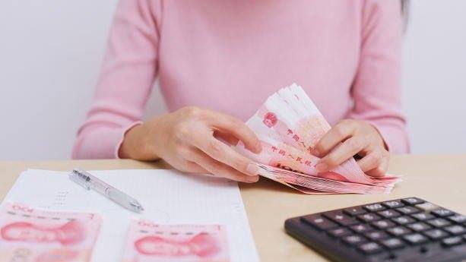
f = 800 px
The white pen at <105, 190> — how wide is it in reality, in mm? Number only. 11
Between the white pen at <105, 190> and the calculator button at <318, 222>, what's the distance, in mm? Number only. 229
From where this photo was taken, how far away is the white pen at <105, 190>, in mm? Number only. 813
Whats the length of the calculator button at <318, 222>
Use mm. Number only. 34
